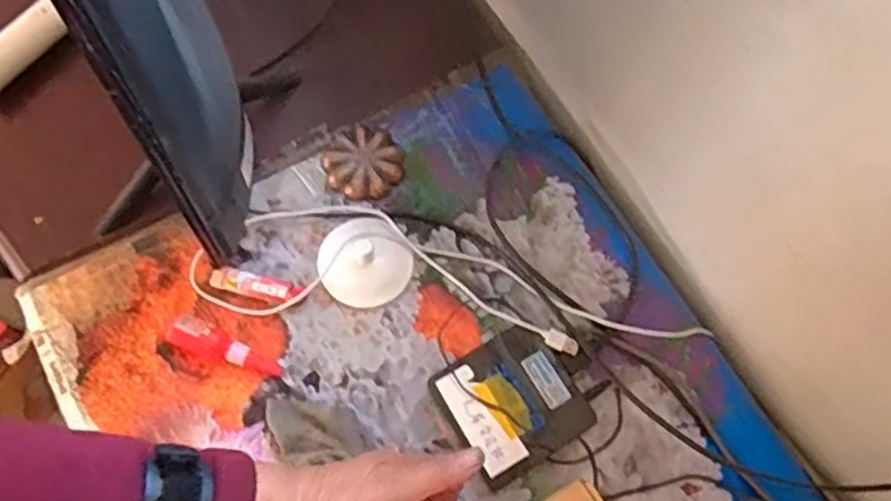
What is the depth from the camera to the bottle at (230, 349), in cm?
57.4
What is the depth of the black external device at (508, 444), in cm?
56.7
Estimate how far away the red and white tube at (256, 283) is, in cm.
59.7
